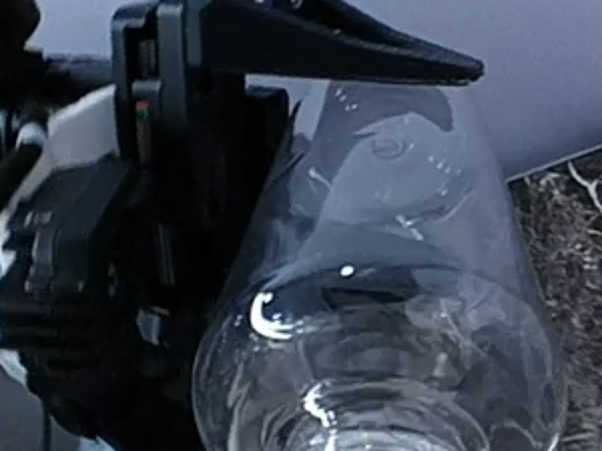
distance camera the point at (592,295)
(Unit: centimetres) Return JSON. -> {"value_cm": 46.9}
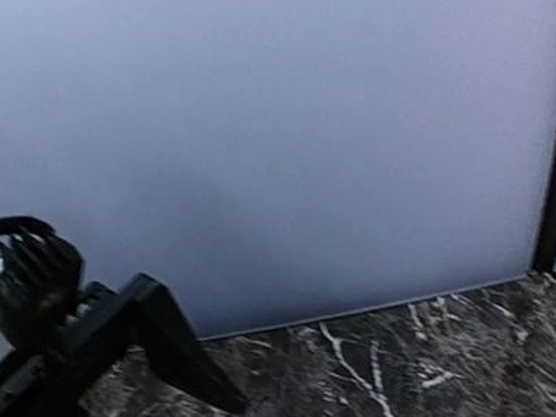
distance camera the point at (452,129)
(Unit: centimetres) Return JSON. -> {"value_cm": 56.6}
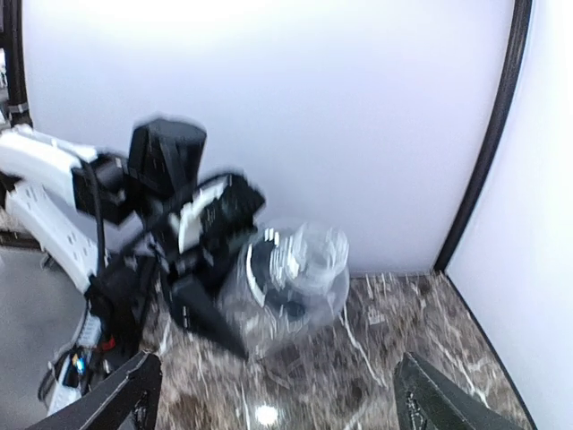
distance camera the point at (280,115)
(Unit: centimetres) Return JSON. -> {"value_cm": 52.8}
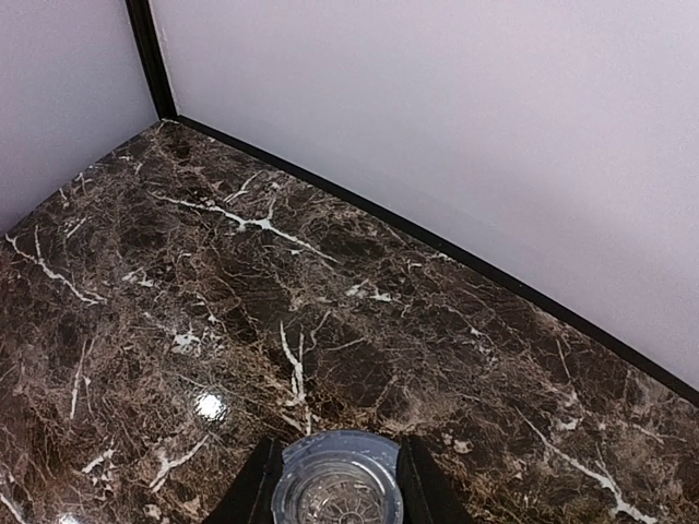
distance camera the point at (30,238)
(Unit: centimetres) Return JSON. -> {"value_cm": 41.6}
